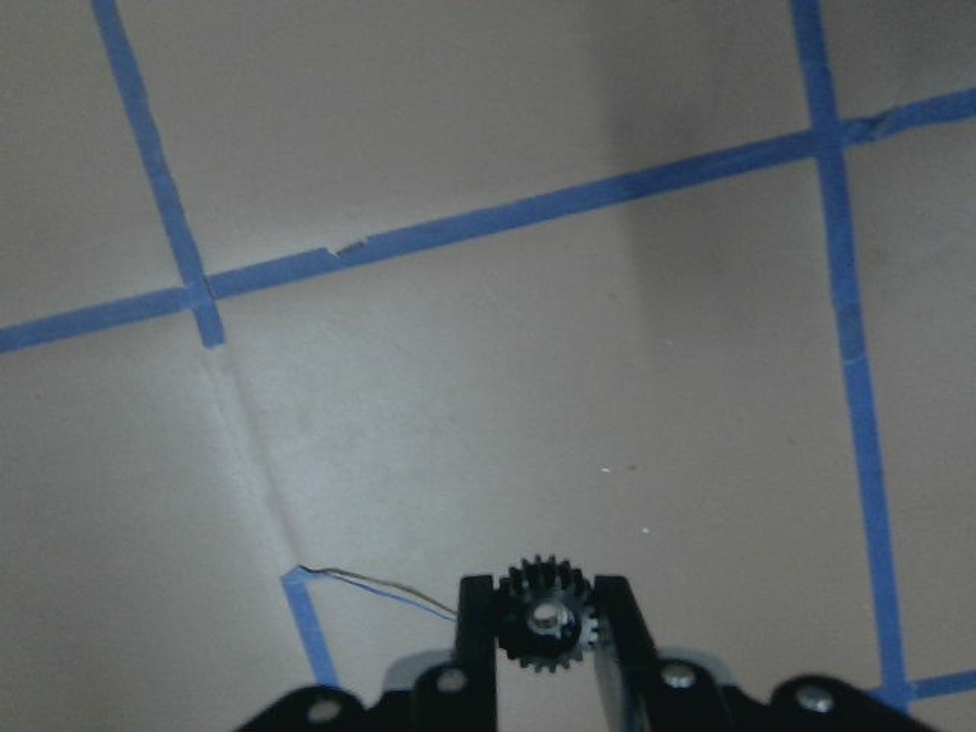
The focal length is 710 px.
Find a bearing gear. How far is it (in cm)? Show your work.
Position in the image: (546, 616)
Edge pixels: (543, 561), (550, 671)
Size in the image = sqrt((550 - 543)**2 + (671 - 561)**2) = 110 px
Physical size ~ 2.3 cm
Depth = focal length * physical size / size in the image = 710 * 2.3 / 110 = 14.8 cm
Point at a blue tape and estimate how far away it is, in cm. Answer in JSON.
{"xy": [124, 61], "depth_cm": 26.0}
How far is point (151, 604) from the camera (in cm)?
31.4
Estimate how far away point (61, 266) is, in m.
0.279
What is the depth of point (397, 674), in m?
0.316
